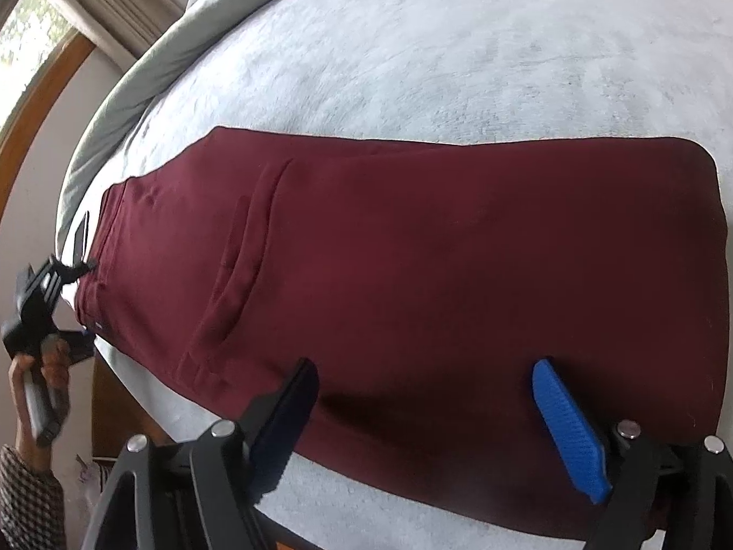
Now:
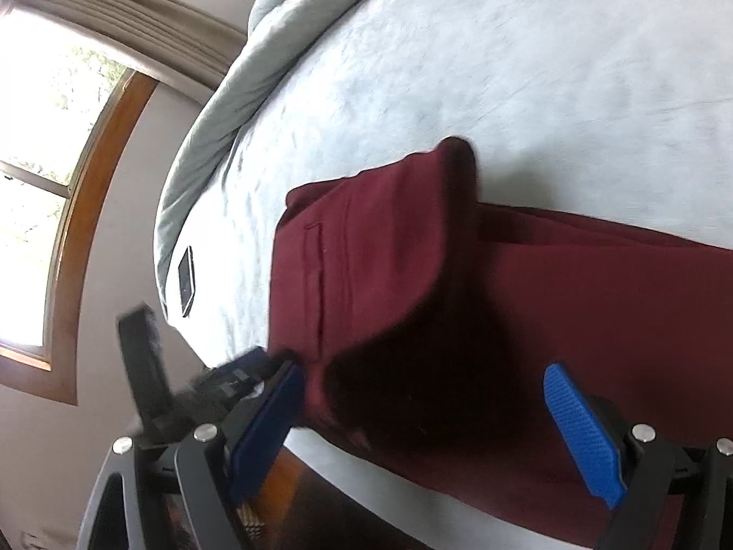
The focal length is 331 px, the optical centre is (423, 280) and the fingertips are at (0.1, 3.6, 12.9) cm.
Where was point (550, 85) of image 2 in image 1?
[424, 50]
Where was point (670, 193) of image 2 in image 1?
[515, 123]
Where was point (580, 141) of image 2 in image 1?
[436, 88]
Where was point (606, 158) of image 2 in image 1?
[457, 99]
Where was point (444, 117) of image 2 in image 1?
[322, 79]
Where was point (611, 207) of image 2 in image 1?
[451, 135]
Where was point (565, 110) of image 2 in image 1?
[430, 67]
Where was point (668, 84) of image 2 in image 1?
[538, 45]
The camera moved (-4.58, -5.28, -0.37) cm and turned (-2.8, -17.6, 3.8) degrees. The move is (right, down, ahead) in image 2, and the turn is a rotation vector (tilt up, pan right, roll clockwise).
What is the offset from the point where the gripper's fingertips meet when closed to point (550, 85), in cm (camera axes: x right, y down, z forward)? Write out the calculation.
In image 1: (424, 50)
Lens distortion: too large to triangulate
Estimated depth ≈ 21.5 cm
Right of the camera ≈ 10.1 cm
Down from the camera ≈ -15.5 cm
Offset = (right, down, depth) - fingertips = (10.1, -15.5, 21.5) - (0.1, 3.6, 12.9) = (10.0, -19.1, 8.6) cm
Would the fingertips close on that exact spot? no
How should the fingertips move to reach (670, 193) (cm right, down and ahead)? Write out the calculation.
In image 1: (515, 123)
Lens distortion: large, but it mostly cancels out here
With the camera's turn undone = (515, 123) rotated by (2.8, 17.6, -3.8) degrees = (630, 67)
Parallax in y = 67 - 193 = -126 px
Pixels from centre = 67 - 280 = -213 px
Depth = (focal length * move down - pixels from centre * move ahead) / parallax = (331 * (-5.28) - (-213) * (-0.37)) / (-126) = (-1747.68 - 78.81) / (-126) = -1826.49 / (-126) = 14.5 cm
Right of the camera ≈ 14.1 cm
Down from the camera ≈ -5.0 cm
Offset = (right, down, depth) - fingertips = (14.1, -5.0, 14.5) - (0.1, 3.6, 12.9) = (14.0, -8.6, 1.6) cm
Would the fingertips close on that exact spot? no
